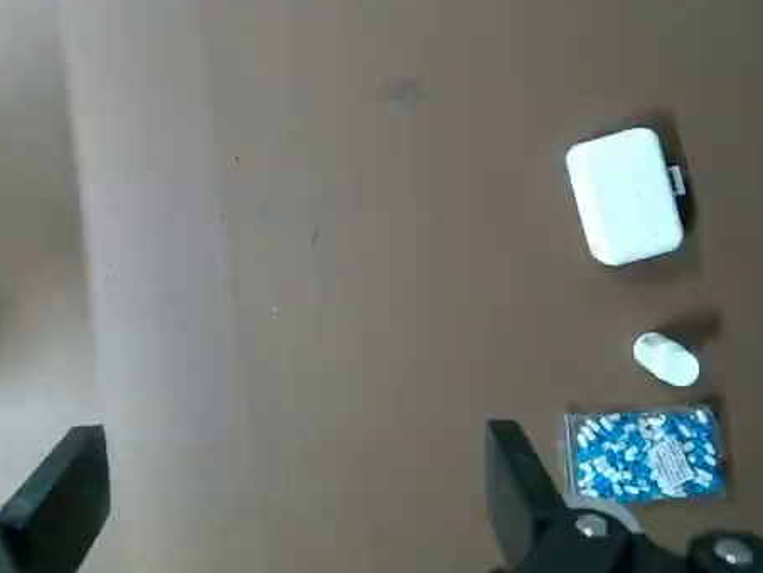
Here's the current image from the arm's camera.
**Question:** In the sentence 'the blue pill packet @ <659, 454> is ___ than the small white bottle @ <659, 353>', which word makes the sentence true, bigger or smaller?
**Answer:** bigger

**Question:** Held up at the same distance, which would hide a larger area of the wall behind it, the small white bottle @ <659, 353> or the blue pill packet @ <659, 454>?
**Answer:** the blue pill packet

